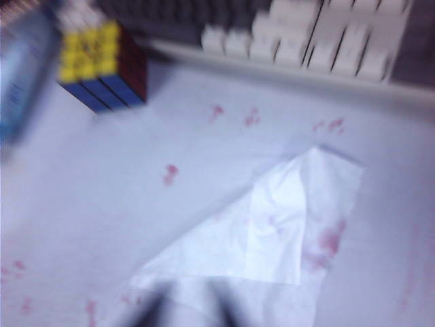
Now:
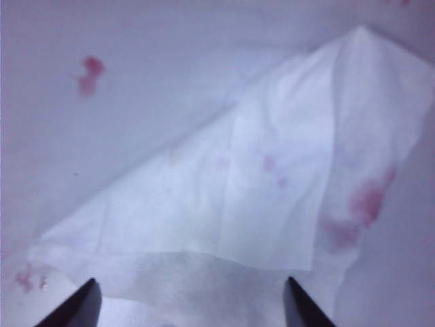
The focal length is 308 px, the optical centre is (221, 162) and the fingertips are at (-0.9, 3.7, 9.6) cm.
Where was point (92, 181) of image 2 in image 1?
[169, 234]
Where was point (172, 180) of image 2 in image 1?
[216, 232]
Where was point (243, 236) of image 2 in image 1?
[259, 265]
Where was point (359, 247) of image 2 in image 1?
[329, 269]
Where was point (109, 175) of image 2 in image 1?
[179, 230]
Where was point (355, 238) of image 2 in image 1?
[325, 264]
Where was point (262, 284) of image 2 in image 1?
[272, 294]
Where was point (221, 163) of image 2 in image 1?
[244, 221]
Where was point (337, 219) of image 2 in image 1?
[313, 252]
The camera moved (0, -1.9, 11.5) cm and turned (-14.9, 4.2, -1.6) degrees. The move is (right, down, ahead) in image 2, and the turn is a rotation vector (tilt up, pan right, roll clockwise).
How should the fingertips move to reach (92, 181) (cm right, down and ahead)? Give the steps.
In image 1: (169, 234)
Lens distortion: small
Corrected for the turn = (169, 234) rotated by (14.9, -4.2, 1.6) degrees = (146, 151)
Disparity in x = 146 − 92 = 54 px
Pixels from centre = 146 − 221 = -75 px
Depth = (focal length × move right − pixels from centre × move ahead) / disparity = (308 × 0 − (-75) × 11.5) / 54 = (0 − (-862.5)) / 54 = 862.5 / 54 = 16.0 cm
Right of the camera = (x − centre x) × depth / focal length = (92 − 221) × 16.0 / 308 = -6.7 cm
Down from the camera = (y − centre y) × depth / focal length = (181 − 162) × 16.0 / 308 = 1.0 cm
From the fingertips = (right, down, depth) − fingertips = (-6.7, 1.0, 16.0) − (-0.9, 3.7, 9.6) = (-5.8, -2.7, 6.4) cm
Between the fingers? no
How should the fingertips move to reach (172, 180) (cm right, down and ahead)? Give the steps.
In image 1: (216, 232)
Lens distortion: small
Corrected for the turn = (216, 232) rotated by (14.9, -4.2, 1.6) degrees = (193, 150)
Disparity in y = 150 − 180 = -30 px
Pixels from centre = 150 − 162 = -12 px
Depth = (focal length × move down − pixels from centre × move ahead) / disparity = (308 × (-1.9) − (-12) × 11.5) / (-30) = (-585.2 − (-138)) / (-30) = -447.2 / (-30) = 14.9 cm
Right of the camera = (x − centre x) × depth / focal length = (172 − 221) × 14.9 / 308 = -2.4 cm
Down from the camera = (y − centre y) × depth / focal length = (180 − 162) × 14.9 / 308 = 0.9 cm
From the fingertips = (right, down, depth) − fingertips = (-2.4, 0.9, 14.9) − (-0.9, 3.7, 9.6) = (-1.5, -2.8, 5.3) cm
Between the fingers? no
